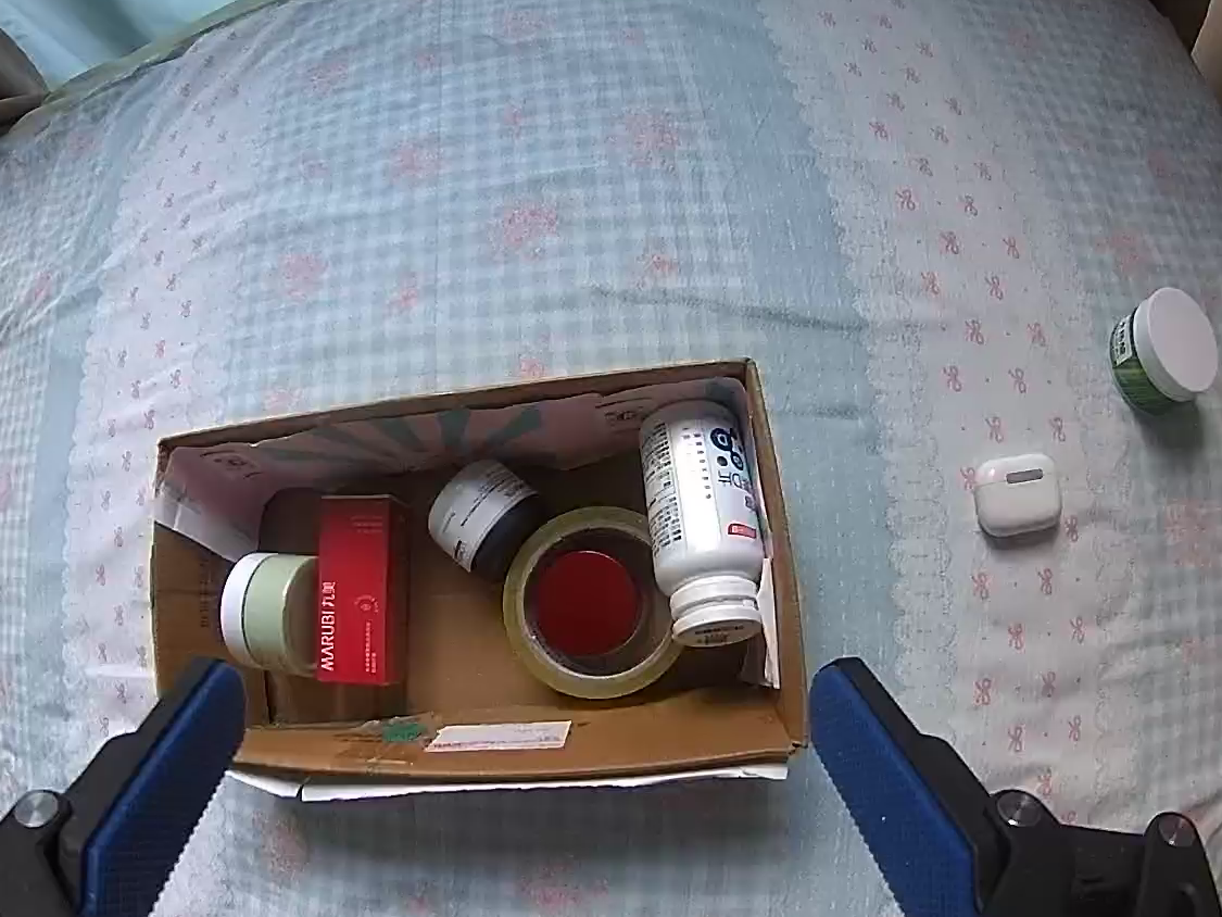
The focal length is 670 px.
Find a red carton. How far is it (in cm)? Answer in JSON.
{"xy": [365, 592], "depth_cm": 34.8}
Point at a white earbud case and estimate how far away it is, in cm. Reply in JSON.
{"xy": [1018, 494], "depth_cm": 29.1}
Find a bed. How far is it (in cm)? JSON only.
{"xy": [523, 907], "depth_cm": 32.4}
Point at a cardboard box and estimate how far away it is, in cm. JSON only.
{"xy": [523, 755], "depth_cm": 26.9}
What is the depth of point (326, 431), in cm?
32.5
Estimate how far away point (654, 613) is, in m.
0.31
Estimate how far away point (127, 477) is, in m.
0.46
